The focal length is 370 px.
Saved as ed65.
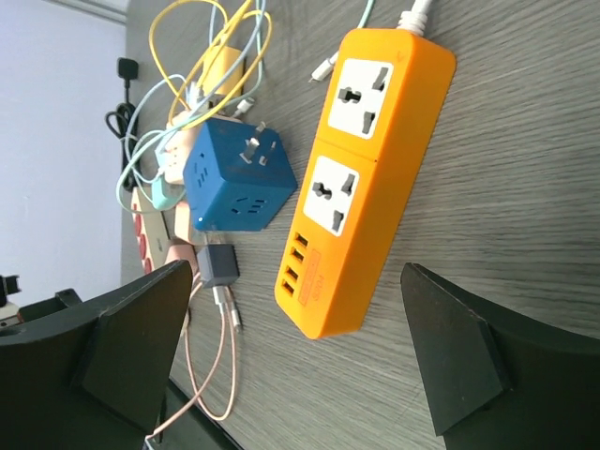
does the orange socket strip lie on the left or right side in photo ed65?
right
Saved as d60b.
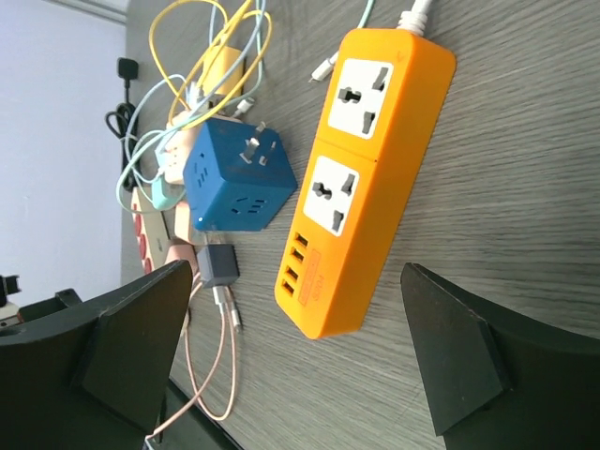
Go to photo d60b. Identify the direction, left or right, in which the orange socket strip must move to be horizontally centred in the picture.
left
